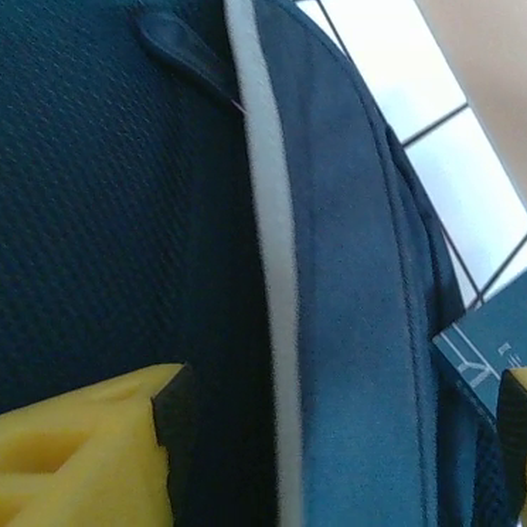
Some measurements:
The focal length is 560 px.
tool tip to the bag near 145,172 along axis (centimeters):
3.9
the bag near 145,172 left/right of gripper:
left
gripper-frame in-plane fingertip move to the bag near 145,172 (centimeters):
left by 4.3 / up by 2.3
